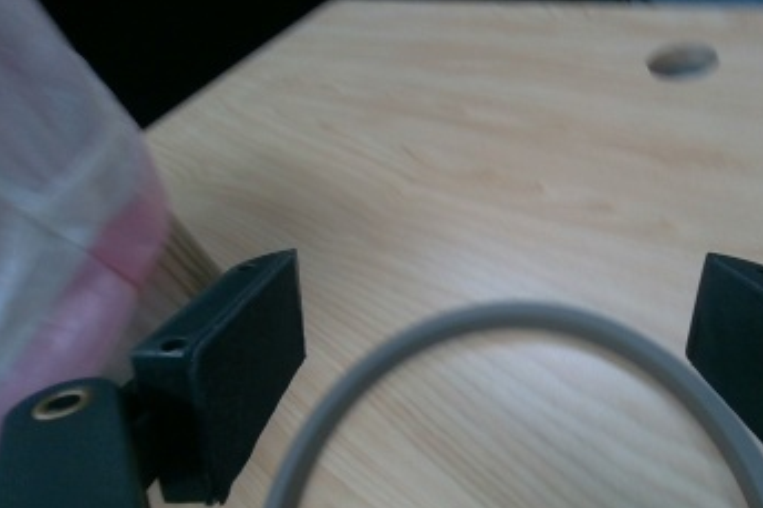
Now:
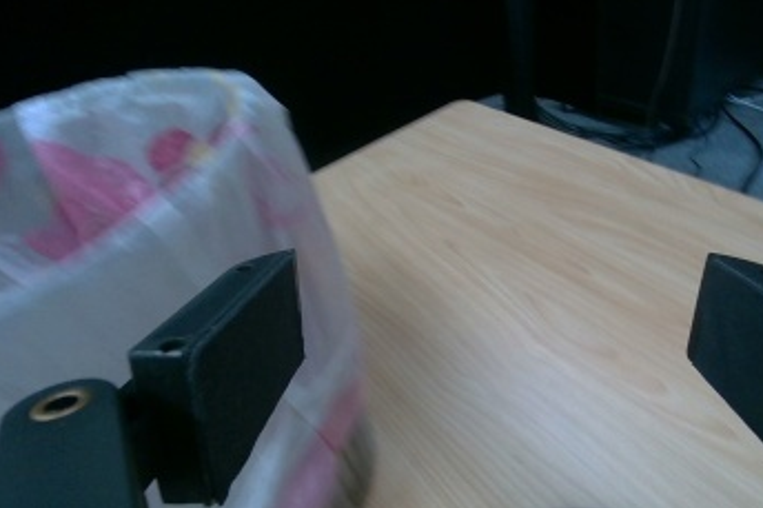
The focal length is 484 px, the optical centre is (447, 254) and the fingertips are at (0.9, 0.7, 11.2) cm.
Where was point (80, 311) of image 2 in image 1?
out of view
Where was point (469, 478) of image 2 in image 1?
[346, 320]
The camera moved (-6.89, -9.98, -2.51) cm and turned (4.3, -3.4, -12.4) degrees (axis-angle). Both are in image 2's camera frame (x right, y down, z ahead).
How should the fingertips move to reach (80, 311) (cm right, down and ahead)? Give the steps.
Match in image 1: out of view, so can't triangulate
Depth ≈ 14.0 cm
Right of the camera = (x - centre x) * depth / focal length = (80 - 447) * 14.0 / 484 = -10.6 cm
Down from the camera = (y - centre y) * depth / focal length = (311 - 254) * 14.0 / 484 = 1.6 cm
Offset = (right, down, depth) - fingertips = (-10.6, 1.6, 14.0) - (0.9, 0.7, 11.2) = (-11.5, 0.9, 2.8) cm
Would the fingertips close on that exact spot? no
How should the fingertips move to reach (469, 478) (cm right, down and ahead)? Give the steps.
Match in image 1: (346, 320)
Lens distortion: small
With the camera's turn undone = (346, 320) rotated by (-4.3, 3.4, 12.4) degrees = (359, 336)
Shift in y = 336 - 478 = -142 px
Pixels from centre = 336 - 254 = 82 px
Depth = (focal length * move down - pixels from centre * move ahead) / shift = (484 * (-9.98) - 82 * (-2.51)) / (-142) = (-4830.32 - (-205.82)) / (-142) = -4624.5 / (-142) = 32.6 cm
Right of the camera = (x - centre x) * depth / focal length = (469 - 447) * 32.6 / 484 = 1.5 cm
Down from the camera = (y - centre y) * depth / focal length = (478 - 254) * 32.6 / 484 = 15.1 cm
Offset = (right, down, depth) - fingertips = (1.5, 15.1, 32.6) - (0.9, 0.7, 11.2) = (0.6, 14.4, 21.4) cm
Would the fingertips close on that exact spot? no
